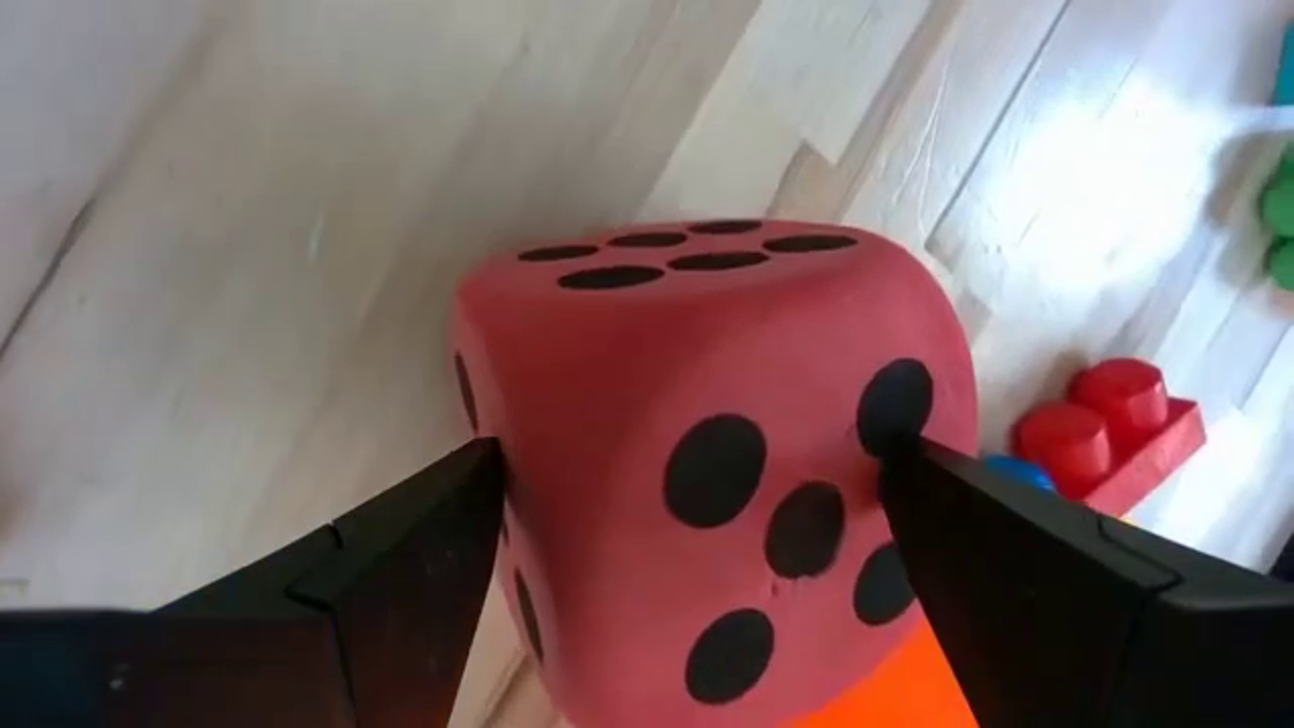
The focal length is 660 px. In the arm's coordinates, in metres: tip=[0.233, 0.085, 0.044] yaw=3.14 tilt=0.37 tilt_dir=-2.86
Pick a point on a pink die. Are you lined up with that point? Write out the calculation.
Pink die: at (710, 445)
Going straight down, the gripper lands at: (705, 472)
Offset right in the image ≈ -0.011 m
Offset up in the image ≈ 0.015 m
Image right, in the arm's axes = (cos(yaw), sin(yaw)) = (cos(3.14), sin(3.14)) = (-1.000, 0.002)
Image up, in the arm's axes = (-sin(yaw), cos(yaw)) = (-0.002, -1.000)
Move = offset right * image right + offset up * image up = -0.011 * (-1.000, 0.002) + 0.015 * (-0.002, -1.000) = (0.011, -0.015) m
Target = tip + move = (0.233, 0.085) + (0.011, -0.015) = (0.244, 0.070) m
Length of the move = sqrt(0.011^2 + (-0.015)^2) = 0.019 m
Lined up (within 0.02 m)? 0.019 < 0.02, so yes
